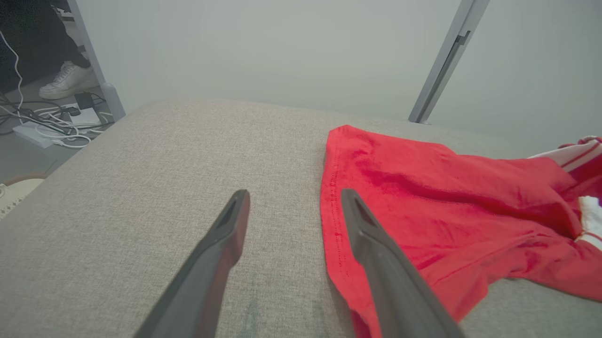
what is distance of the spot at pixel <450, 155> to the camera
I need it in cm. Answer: 26.4 centimeters
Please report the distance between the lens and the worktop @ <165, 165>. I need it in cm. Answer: 26.5 centimeters
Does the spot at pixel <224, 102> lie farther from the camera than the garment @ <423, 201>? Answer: yes
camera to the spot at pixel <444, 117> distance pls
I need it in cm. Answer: 71.9 centimeters
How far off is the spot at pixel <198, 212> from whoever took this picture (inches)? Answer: 8.5 inches
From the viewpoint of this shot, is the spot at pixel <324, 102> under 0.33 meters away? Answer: no
